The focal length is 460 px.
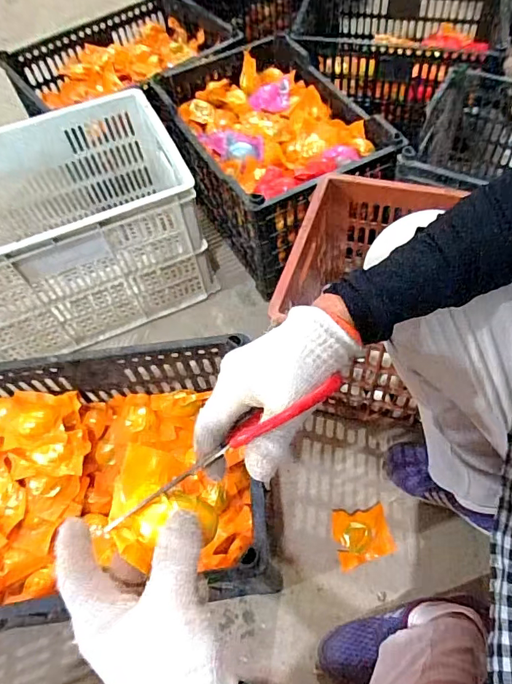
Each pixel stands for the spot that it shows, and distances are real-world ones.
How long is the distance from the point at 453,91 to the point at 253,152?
0.430 meters

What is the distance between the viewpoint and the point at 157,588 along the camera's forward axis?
0.826ft

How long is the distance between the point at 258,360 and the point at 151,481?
0.114 m

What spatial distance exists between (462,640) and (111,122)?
103.0cm

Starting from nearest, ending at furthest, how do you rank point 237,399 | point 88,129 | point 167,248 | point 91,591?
point 91,591
point 237,399
point 167,248
point 88,129

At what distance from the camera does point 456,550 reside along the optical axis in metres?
0.631

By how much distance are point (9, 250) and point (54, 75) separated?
0.641 metres

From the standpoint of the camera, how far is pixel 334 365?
0.322 m

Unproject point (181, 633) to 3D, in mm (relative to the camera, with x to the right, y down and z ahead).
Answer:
(-39, 160, 234)

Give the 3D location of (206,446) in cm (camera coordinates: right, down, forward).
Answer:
(-3.3, 8.0, 32.7)

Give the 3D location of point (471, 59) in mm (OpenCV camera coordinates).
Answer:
(442, -552, 946)

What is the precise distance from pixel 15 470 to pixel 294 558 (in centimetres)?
40.6

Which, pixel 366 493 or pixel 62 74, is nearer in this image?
pixel 366 493

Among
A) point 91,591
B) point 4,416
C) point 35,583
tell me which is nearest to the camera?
point 91,591

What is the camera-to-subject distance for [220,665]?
1.911ft

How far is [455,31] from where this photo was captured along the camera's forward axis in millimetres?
1147

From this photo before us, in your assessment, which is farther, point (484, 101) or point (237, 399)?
point (484, 101)

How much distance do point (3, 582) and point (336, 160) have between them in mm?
803

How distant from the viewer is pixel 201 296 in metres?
0.962

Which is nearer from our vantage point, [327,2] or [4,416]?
[4,416]

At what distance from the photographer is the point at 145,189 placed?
3.550 feet

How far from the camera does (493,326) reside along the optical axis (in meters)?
0.370

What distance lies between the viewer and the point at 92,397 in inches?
27.86
